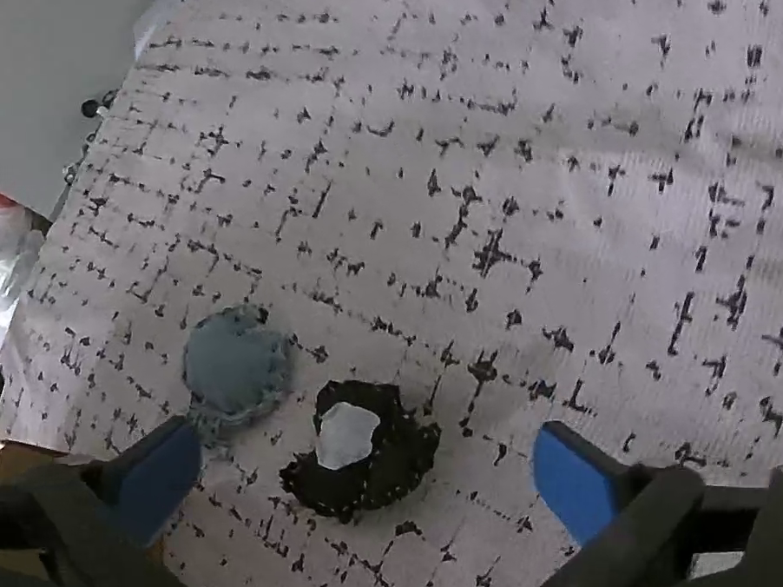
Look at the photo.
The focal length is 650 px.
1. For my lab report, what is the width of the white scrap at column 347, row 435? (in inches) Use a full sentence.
The real-world width of the white scrap at column 347, row 435 is close to 0.8 in.
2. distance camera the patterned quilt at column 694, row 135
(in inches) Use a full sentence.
From where the picture was taken, the patterned quilt at column 694, row 135 is about 8.2 in away.
